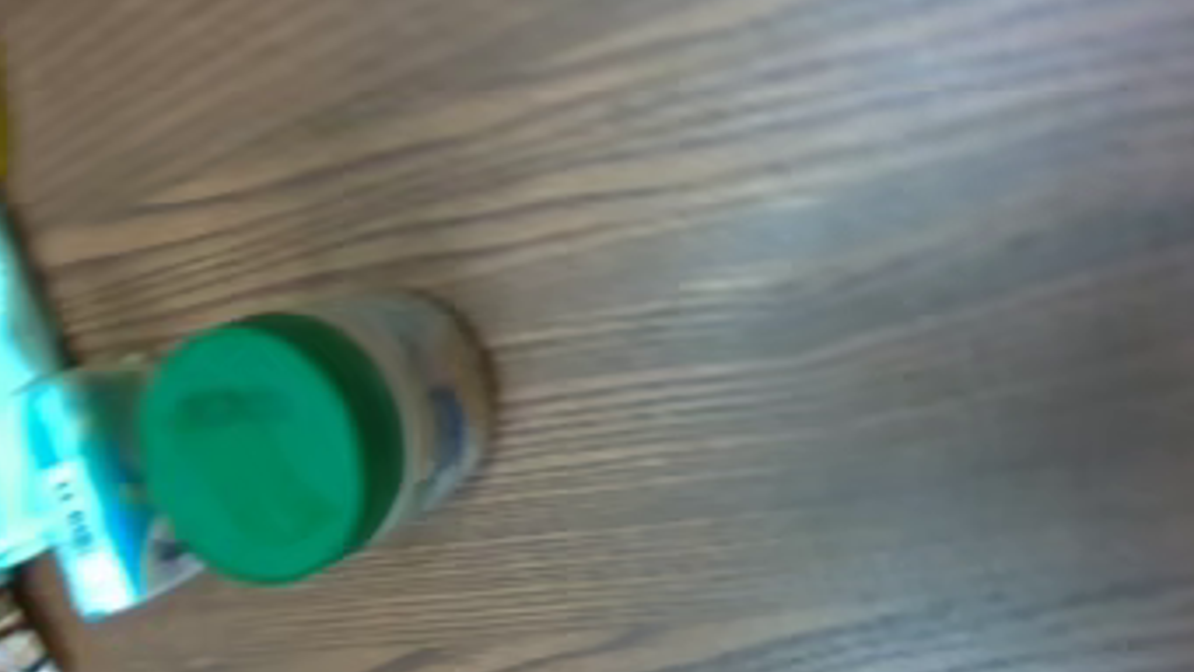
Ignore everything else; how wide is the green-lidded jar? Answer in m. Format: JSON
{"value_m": 0.061}
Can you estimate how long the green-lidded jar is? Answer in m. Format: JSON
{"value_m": 0.099}
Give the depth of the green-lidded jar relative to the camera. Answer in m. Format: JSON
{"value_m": 0.266}
